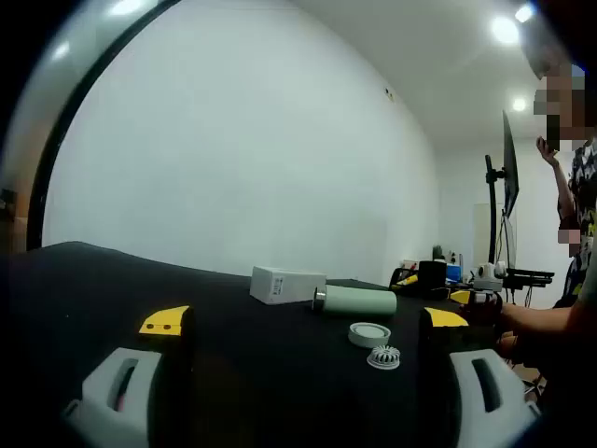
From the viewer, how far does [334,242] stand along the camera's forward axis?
888mm

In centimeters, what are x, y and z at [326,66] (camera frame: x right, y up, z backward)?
(13.7, 92.0, -89.0)

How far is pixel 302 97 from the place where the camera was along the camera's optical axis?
787 mm

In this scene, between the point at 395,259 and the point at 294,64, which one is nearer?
the point at 294,64

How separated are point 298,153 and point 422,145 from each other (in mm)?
1725

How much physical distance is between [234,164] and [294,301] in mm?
467

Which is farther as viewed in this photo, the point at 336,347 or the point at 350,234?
the point at 350,234

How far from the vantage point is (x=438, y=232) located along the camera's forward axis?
198.4 cm

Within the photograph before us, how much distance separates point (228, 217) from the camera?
60.5cm

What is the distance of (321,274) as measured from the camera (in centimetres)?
48.2

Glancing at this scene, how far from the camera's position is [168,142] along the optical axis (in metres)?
0.47

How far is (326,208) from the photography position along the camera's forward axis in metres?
0.86

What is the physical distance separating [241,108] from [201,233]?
463 millimetres

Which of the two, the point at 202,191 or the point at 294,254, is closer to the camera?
the point at 202,191

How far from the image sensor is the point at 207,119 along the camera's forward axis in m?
0.54

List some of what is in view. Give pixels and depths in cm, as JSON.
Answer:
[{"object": "black tabletop", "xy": [261, 373], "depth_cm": 14.1}, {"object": "round flat pale green lid", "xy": [370, 332], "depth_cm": 24.4}, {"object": "white rectangular cardboard box", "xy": [286, 285], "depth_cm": 39.7}]

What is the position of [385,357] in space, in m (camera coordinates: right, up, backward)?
(0.093, -0.151, -0.171)

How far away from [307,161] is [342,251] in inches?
17.43
